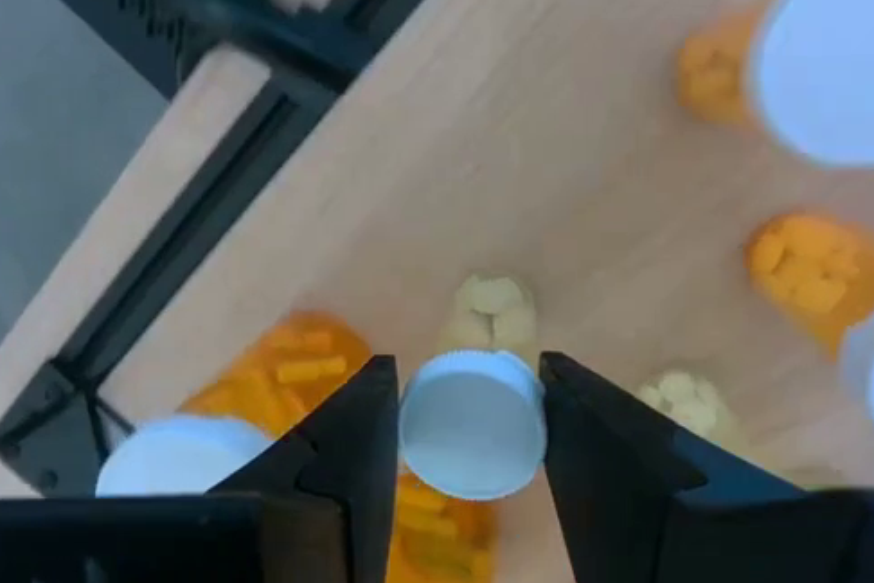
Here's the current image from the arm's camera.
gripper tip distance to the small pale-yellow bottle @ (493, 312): 48 mm
